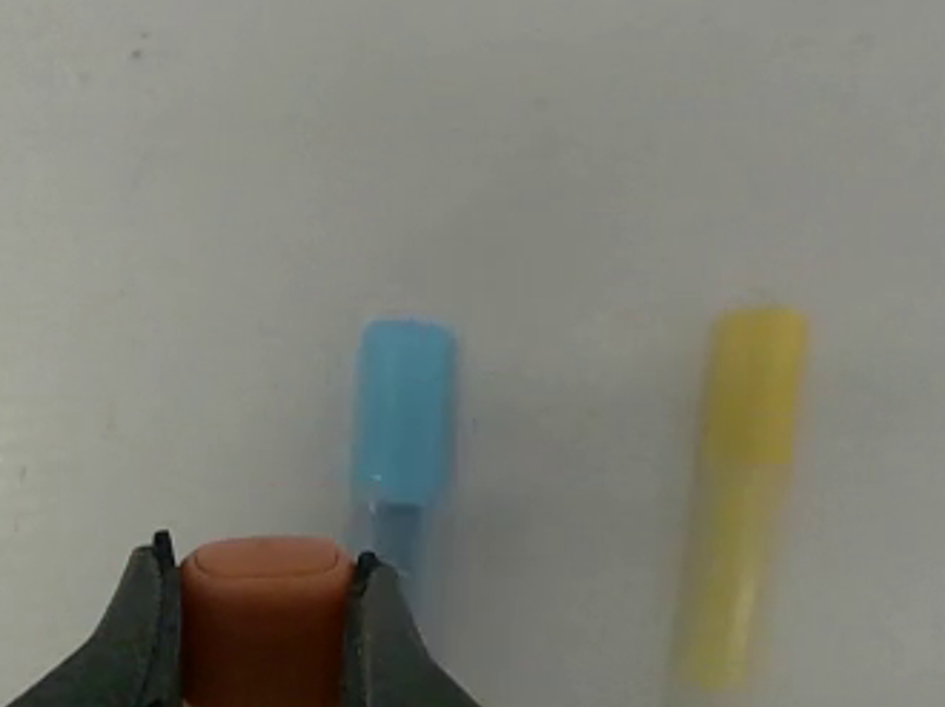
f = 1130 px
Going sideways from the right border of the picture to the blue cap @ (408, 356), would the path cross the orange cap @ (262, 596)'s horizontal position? no
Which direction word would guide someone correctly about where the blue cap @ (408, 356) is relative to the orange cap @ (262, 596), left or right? right
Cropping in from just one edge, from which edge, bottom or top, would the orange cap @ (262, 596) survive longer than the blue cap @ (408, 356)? top
